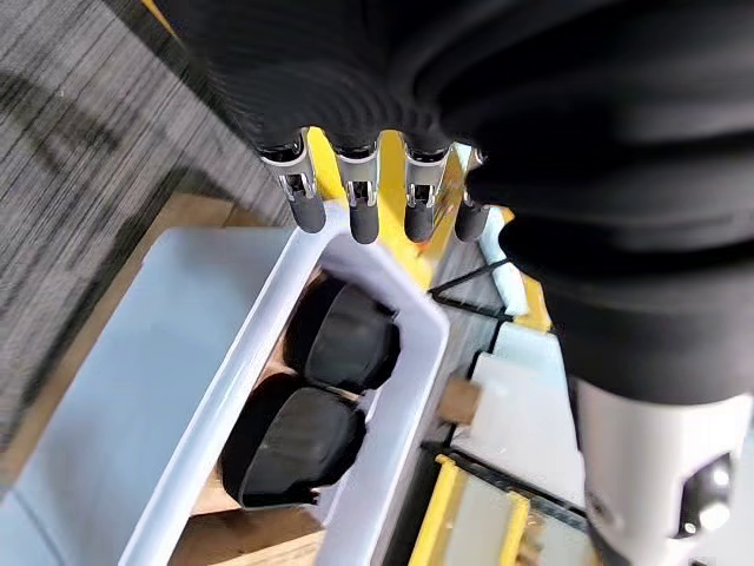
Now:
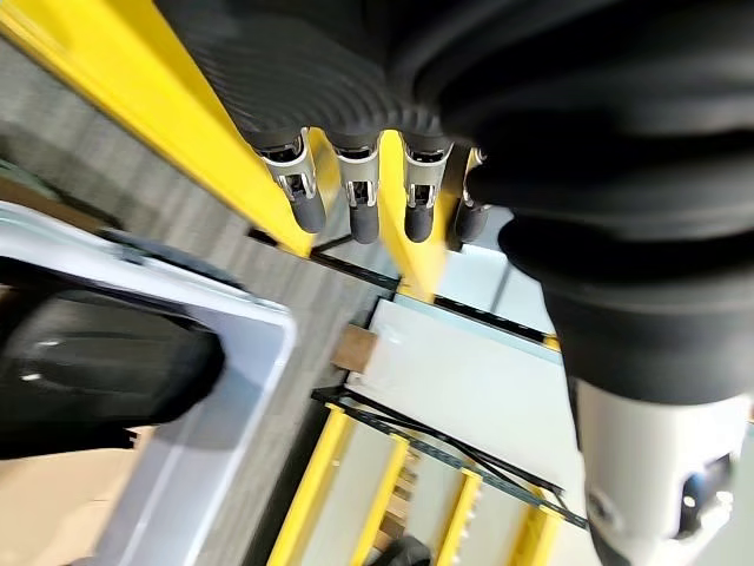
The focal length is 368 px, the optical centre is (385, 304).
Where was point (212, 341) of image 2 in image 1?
[391, 338]
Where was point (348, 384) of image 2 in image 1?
[454, 440]
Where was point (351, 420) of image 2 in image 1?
[464, 475]
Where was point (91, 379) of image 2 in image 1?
[334, 347]
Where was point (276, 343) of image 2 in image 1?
[439, 344]
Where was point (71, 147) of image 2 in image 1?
[270, 213]
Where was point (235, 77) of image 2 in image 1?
on the gripper
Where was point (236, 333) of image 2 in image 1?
[406, 335]
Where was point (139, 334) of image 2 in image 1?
[360, 318]
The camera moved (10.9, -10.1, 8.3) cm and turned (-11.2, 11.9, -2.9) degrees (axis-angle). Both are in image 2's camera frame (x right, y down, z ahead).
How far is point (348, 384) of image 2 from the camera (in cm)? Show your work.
Match in image 1: (454, 440)
Lens distortion: small
Corrected for the turn = (454, 440) rotated by (11.2, -11.9, 2.9) degrees = (370, 362)
Disparity in x = 370 - 348 = 22 px
Pixels from centre = 370 - 385 = -15 px
Depth = (focal length · move right - pixels from centre · move ahead) / disparity = (368 · 10.9 - (-15) · 8.3) / 22 = (4011.2 - (-124.5)) / 22 = 4135.7 / 22 = 188.0 cm
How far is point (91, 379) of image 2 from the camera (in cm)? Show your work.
Match in image 1: (334, 347)
Lens distortion: small
Corrected for the turn = (334, 347) rotated by (11.2, -11.9, 2.9) degrees = (252, 270)
Disparity in x = 252 - 91 = 161 px
Pixels from centre = 252 - 385 = -133 px
Depth = (focal length · move right - pixels from centre · move ahead) / disparity = (368 · 10.9 - (-133) · 8.3) / 161 = (4011.2 - (-1103.9)) / 161 = 5115.1 / 161 = 31.8 cm
